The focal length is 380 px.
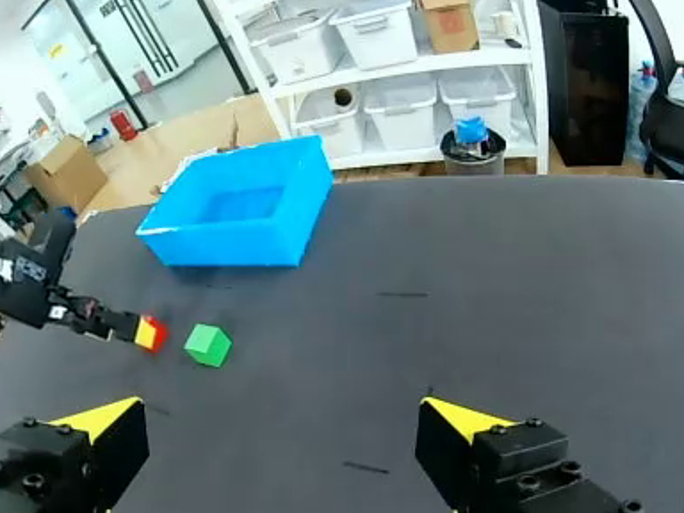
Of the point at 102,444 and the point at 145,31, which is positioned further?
the point at 145,31

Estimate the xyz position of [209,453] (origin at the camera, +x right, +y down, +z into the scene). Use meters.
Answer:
(-0.112, 0.172, 0.281)

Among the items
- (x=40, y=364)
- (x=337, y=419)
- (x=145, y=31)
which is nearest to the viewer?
(x=337, y=419)

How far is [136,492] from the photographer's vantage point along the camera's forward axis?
0.262 metres

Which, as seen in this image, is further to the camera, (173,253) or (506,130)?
(506,130)

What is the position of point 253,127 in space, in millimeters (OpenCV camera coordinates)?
(-626, -954, 2599)

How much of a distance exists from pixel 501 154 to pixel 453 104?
27.1 cm

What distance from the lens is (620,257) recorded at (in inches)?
11.48

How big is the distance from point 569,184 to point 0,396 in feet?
2.925

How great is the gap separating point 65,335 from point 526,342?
605 mm

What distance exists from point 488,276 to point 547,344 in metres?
0.088

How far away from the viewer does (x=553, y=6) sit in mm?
1083

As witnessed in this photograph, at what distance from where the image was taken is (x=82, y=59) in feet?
10.447

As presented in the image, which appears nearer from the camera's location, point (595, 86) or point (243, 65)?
point (595, 86)

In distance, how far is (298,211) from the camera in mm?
412

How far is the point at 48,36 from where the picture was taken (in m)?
2.915

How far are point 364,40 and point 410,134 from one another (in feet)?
1.488

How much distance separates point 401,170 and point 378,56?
561 mm

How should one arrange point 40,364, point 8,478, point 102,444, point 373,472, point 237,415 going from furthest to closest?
1. point 40,364
2. point 237,415
3. point 373,472
4. point 102,444
5. point 8,478

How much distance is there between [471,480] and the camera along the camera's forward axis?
74 mm

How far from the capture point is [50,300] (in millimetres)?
251

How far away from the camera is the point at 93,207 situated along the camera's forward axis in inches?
106.26

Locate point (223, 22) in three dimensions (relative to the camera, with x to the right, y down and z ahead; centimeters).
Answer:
(-104.4, -224.3, 294.1)
